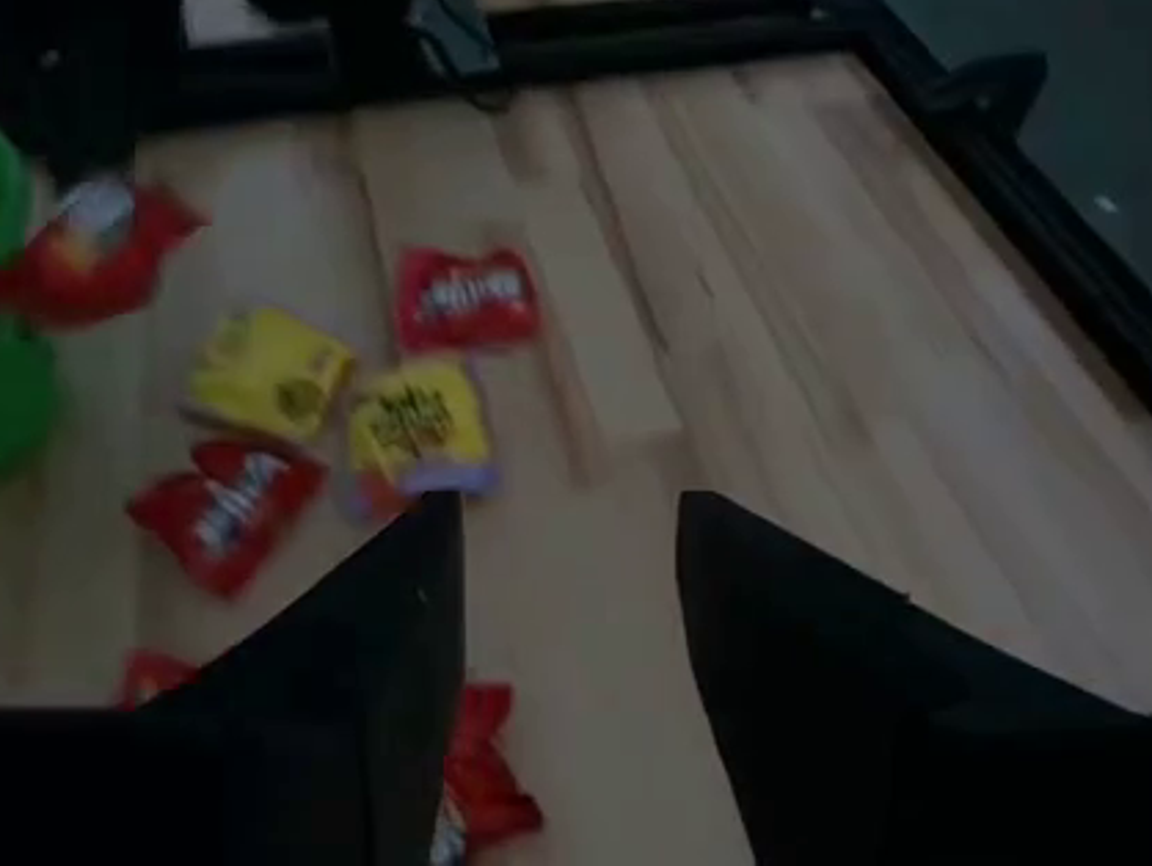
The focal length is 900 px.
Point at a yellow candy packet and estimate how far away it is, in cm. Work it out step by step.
Pixel: (271, 370)
Edge pixels: (204, 345), (330, 407)
Size in pixels = √((330 - 204)² + (407 - 345)²) = 140 px
Actual size ≈ 7.7 cm
Distance from the camera = focal length × actual size / size in pixels = 900 × 7.7 / 140 = 49.5 cm
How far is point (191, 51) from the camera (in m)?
0.64
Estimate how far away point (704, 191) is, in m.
0.58
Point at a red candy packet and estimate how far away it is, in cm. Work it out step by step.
Pixel: (221, 508)
Edge pixels: (176, 557), (262, 446)
Size in pixels = √((262 - 176)² + (557 - 446)²) = 140 px
Actual size ≈ 6.4 cm
Distance from the camera = focal length × actual size / size in pixels = 900 × 6.4 / 140 = 41.1 cm
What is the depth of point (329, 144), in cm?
60.4
